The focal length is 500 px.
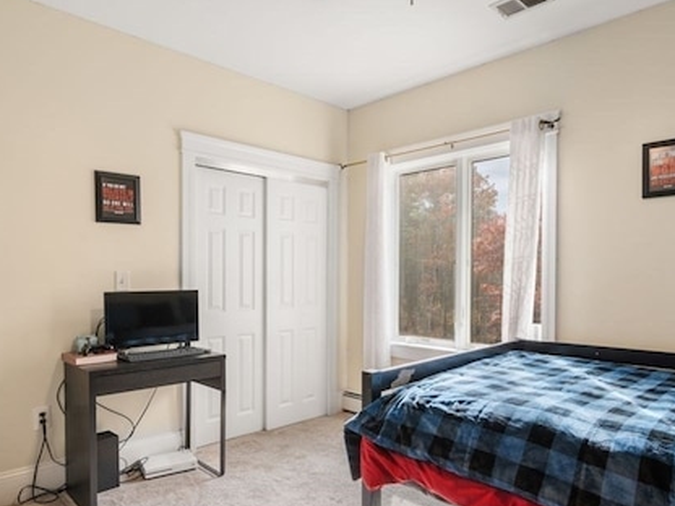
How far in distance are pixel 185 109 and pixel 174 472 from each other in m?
2.34

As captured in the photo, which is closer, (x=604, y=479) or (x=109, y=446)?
(x=604, y=479)

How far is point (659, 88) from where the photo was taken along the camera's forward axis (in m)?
2.62

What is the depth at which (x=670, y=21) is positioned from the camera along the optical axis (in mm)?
2586

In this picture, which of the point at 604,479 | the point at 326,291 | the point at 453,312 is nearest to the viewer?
the point at 604,479

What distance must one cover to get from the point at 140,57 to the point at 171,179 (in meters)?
0.76

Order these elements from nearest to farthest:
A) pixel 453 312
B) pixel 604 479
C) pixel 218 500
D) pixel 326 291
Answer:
pixel 604 479
pixel 218 500
pixel 453 312
pixel 326 291

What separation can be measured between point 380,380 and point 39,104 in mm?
2426

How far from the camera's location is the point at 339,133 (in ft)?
14.5

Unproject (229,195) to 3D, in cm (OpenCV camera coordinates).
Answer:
(-77, -41, 372)

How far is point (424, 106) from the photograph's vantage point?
12.6 ft

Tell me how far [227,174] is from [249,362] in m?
1.40

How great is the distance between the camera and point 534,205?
299cm

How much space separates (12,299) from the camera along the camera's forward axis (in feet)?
9.16

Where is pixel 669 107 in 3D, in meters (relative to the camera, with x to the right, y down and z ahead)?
(1.79, -0.78, 2.57)

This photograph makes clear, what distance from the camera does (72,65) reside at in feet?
9.98

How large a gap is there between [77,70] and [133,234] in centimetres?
98

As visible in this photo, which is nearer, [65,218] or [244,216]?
[65,218]

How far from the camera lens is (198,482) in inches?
114

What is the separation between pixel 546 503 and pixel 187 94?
3.23m

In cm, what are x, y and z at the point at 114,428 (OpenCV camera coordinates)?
(-135, 108, 310)

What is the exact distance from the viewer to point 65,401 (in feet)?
9.51

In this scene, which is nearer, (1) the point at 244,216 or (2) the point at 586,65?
(2) the point at 586,65
